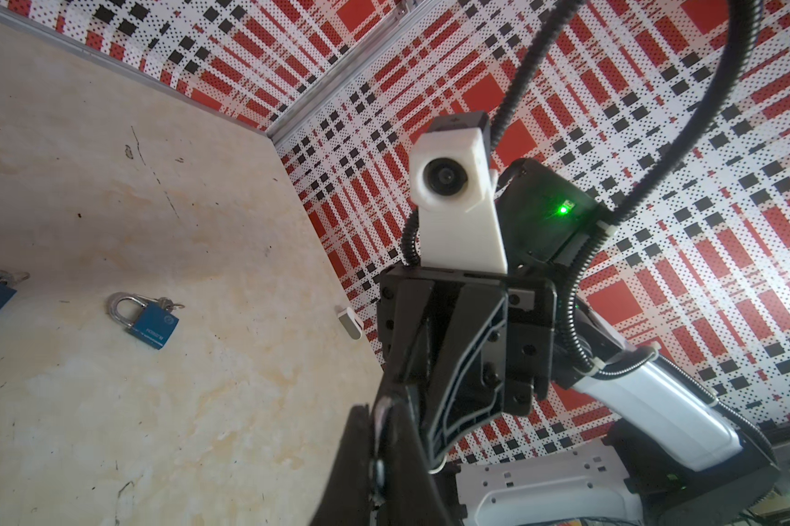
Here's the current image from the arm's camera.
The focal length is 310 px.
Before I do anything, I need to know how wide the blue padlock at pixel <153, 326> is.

About 4.0 cm.

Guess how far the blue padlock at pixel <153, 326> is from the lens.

About 32.4 cm.

